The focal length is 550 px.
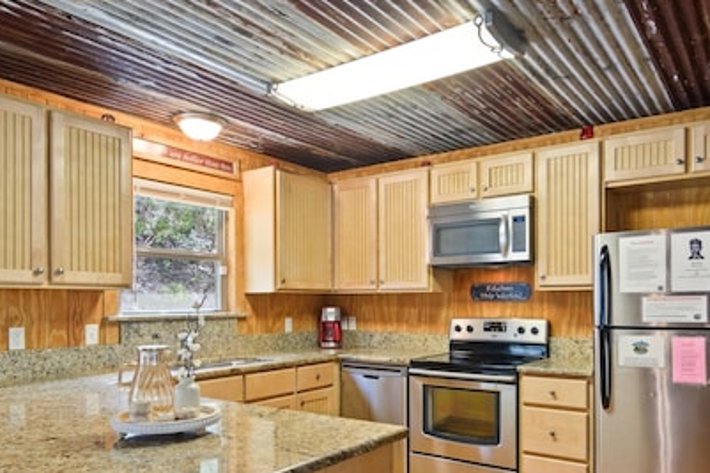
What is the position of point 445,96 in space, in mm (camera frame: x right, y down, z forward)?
(504, -765, 3066)

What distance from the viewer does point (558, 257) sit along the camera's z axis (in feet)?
11.3

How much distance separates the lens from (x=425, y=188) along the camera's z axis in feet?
13.3

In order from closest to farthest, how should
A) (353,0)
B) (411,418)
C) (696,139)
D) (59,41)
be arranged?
(353,0) < (59,41) < (696,139) < (411,418)

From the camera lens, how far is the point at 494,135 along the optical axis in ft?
12.4

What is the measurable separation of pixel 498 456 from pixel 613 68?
88.2 inches

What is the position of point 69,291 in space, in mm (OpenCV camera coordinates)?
(-1570, 311, 3118)

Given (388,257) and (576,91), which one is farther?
(388,257)

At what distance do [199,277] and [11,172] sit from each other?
58.6 inches

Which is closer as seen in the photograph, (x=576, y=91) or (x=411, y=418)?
(x=576, y=91)

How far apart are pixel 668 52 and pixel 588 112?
2.60 ft

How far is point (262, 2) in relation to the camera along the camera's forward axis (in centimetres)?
218

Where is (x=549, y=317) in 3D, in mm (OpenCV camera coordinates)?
(1338, 561, 3670)

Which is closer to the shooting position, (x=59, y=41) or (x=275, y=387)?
(x=59, y=41)

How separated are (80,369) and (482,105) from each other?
8.85 ft

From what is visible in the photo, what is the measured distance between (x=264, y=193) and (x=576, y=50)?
2.37m

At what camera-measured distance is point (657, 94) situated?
2968mm

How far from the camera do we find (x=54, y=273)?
278 cm

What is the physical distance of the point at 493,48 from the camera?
91.7 inches

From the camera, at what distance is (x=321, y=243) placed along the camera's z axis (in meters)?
4.45

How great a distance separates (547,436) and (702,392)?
875mm

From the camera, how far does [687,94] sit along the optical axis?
2.97 meters

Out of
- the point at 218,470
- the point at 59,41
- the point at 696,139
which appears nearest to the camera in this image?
the point at 218,470
